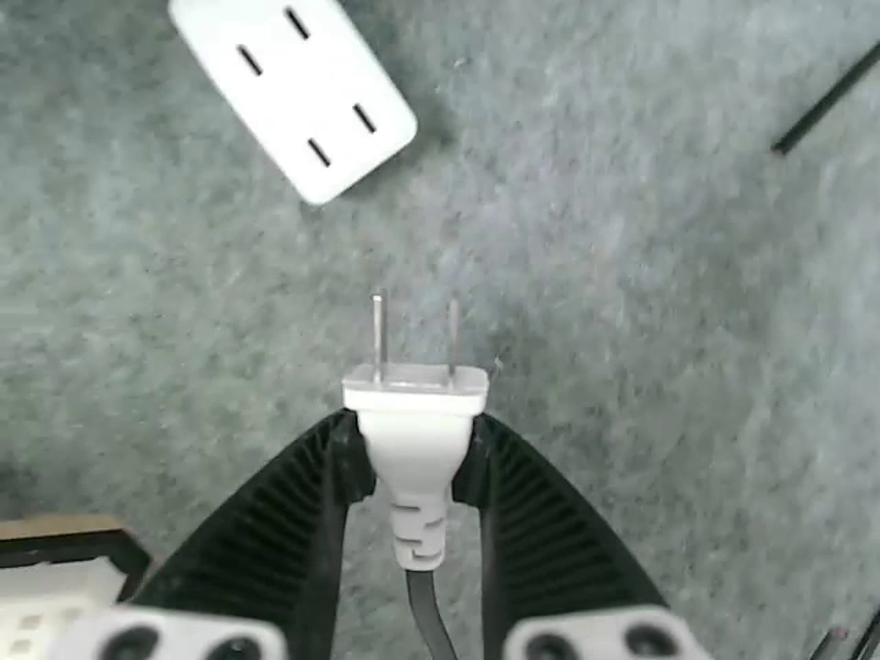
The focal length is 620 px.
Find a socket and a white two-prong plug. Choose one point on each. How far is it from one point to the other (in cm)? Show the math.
Socket: pixel (292, 90), depth: about 12.3 cm
White two-prong plug: pixel (413, 398), depth: about 11.3 cm
Gap in the image plane: about 6.5 cm
Depth gap = 12.3 - 11.3 = 1.0 cm
Straight-line distance = sqrt(gap in the image plane^2 + depth gap^2) = sqrt(6.5^2 + 1.0^2) = 6.6 cm
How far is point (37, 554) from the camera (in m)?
0.166
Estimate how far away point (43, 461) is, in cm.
16.4
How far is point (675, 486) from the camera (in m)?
0.185
